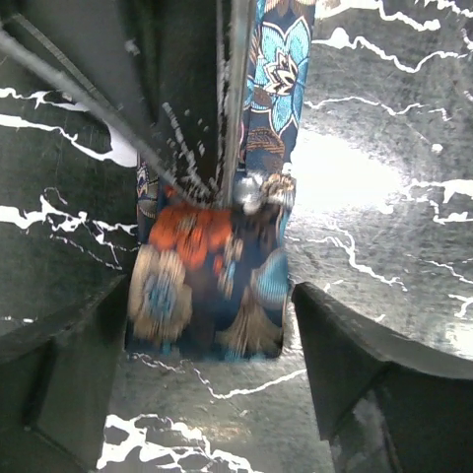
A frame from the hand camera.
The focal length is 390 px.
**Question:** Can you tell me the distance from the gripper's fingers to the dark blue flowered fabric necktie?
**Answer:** 36 mm.

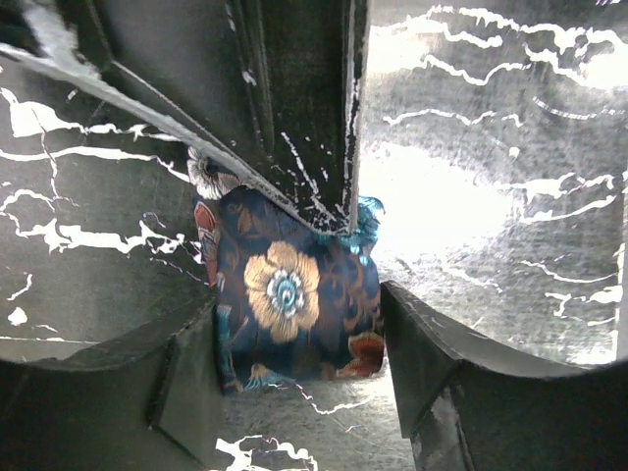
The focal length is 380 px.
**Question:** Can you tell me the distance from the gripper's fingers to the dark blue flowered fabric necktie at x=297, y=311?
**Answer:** 35 mm.

